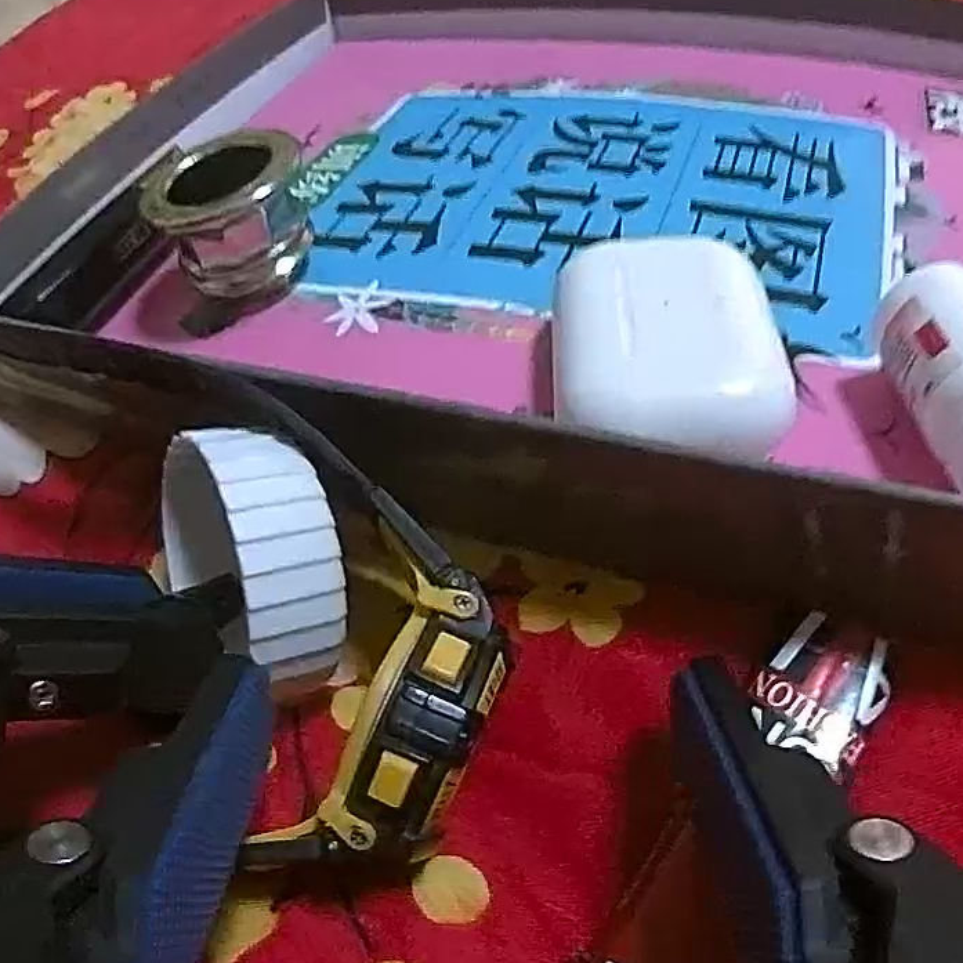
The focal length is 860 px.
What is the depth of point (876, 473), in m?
0.15
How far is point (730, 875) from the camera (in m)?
0.08
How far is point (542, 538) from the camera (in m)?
0.15
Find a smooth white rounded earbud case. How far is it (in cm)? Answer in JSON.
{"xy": [666, 330], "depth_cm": 15.1}
